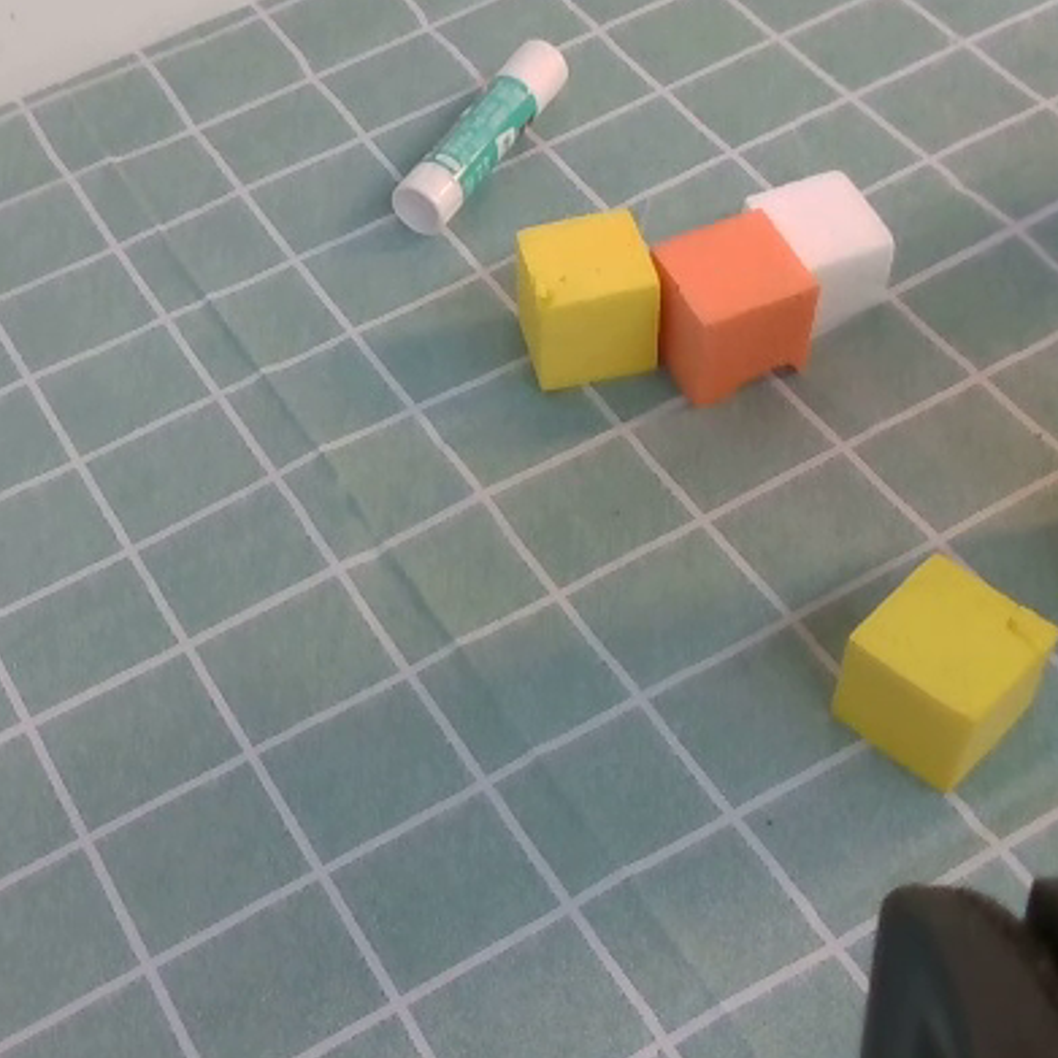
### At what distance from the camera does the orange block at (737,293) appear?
0.457 m

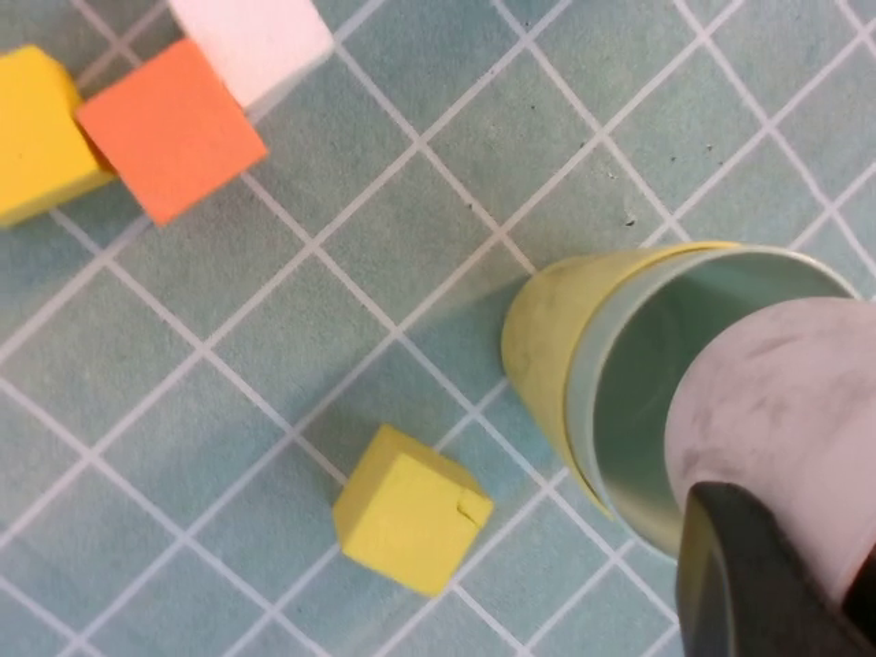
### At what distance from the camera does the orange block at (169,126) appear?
0.217 m

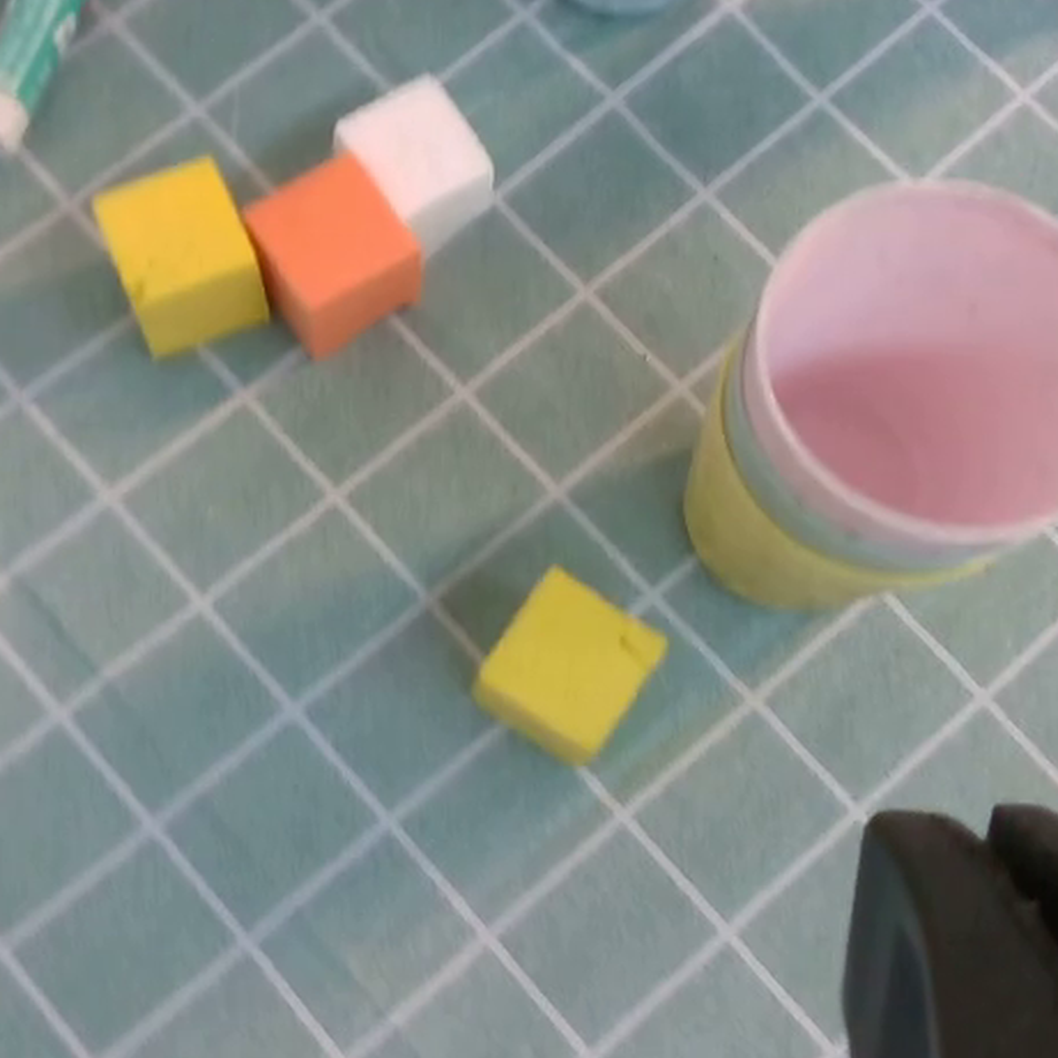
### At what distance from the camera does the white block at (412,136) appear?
0.382 m

